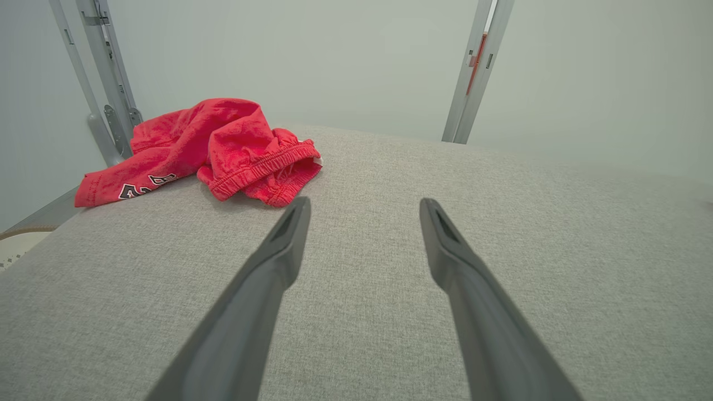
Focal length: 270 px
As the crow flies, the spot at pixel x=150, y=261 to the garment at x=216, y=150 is 11.4 centimetres.
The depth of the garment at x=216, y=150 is 26.4 centimetres.
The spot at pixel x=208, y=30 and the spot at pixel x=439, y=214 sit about 87.9 centimetres from each other.
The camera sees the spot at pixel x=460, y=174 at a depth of 37.6 centimetres.
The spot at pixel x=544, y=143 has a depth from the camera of 78.7 centimetres.
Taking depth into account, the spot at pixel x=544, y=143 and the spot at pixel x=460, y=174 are 59.1 centimetres apart.
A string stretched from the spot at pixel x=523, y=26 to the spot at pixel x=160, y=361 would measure 87.8 centimetres.
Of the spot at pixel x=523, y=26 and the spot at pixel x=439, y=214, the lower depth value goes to the spot at pixel x=439, y=214.
